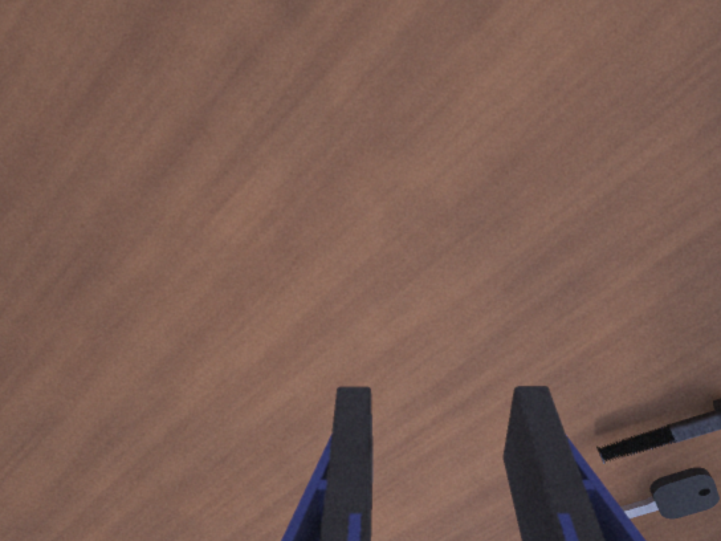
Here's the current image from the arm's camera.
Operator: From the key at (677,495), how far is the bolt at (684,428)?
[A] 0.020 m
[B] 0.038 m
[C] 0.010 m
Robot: B
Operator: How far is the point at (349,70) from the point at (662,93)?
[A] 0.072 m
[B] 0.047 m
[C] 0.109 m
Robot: A
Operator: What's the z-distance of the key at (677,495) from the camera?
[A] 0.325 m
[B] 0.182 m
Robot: B
